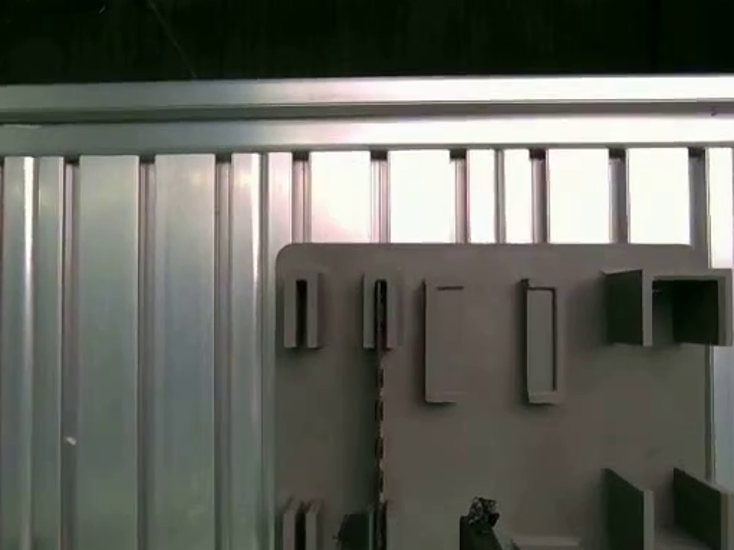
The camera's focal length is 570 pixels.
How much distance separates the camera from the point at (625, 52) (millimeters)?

1072mm

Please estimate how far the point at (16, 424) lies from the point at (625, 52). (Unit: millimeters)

1145mm

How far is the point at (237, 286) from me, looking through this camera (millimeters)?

287mm

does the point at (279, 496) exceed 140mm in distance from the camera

yes

